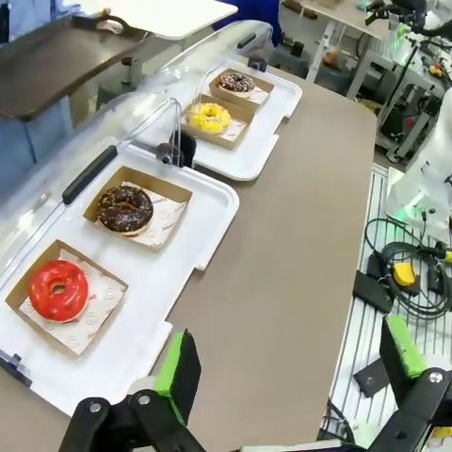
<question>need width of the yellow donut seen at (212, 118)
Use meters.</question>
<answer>0.09 m.</answer>
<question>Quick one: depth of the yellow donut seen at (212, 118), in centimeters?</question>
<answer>71 cm.</answer>
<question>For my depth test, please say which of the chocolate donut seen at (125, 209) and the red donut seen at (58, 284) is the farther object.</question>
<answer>The chocolate donut.</answer>
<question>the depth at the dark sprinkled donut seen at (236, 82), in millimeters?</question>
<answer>821 mm.</answer>
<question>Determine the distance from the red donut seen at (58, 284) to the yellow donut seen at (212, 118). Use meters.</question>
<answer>0.47 m.</answer>
